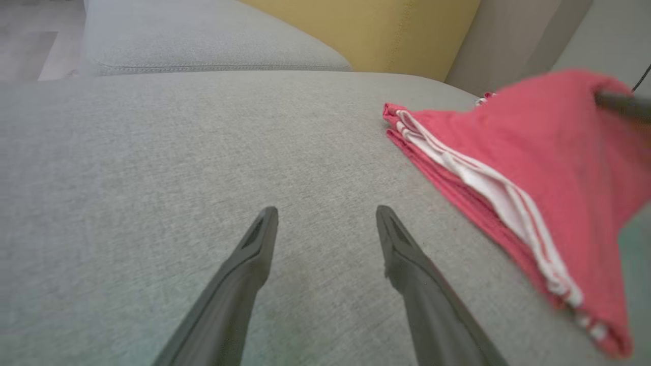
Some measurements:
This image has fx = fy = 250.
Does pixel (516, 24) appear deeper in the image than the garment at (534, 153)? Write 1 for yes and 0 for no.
1
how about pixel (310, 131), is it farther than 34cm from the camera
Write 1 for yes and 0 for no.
0
